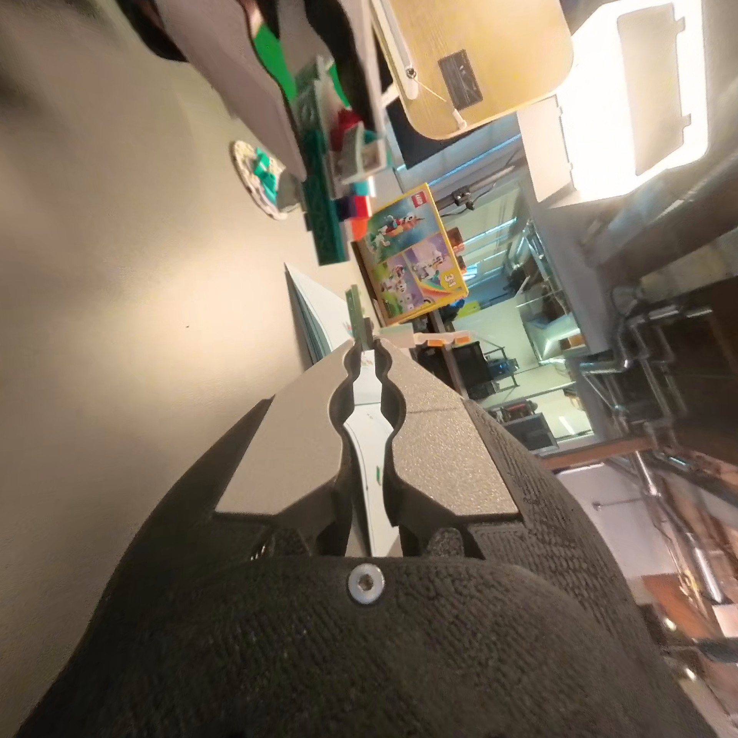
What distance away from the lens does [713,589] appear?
411.9 cm

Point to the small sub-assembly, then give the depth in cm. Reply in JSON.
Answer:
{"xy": [403, 333], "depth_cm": 15.8}

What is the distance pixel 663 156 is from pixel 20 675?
68.1 cm

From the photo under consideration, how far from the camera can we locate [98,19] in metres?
0.160

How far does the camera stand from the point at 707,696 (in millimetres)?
4036

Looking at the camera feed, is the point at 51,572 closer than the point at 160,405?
Yes

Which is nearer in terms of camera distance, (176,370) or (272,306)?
(176,370)

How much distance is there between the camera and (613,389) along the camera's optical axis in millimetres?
4809

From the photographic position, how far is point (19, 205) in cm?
9.9

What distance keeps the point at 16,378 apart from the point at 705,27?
69.7cm

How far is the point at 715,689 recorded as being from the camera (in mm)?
4049

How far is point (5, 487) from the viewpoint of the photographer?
76 millimetres

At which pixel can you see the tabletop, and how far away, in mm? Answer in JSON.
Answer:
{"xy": [120, 279], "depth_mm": 122}

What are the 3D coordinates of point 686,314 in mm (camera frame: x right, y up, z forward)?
(3239, 559, 3161)

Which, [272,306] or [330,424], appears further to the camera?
[272,306]

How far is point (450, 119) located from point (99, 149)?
44.1 cm

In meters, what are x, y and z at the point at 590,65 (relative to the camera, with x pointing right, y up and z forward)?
(0.302, 0.413, 0.421)

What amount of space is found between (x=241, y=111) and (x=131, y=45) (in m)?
0.139

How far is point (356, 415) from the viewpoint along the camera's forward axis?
0.865ft
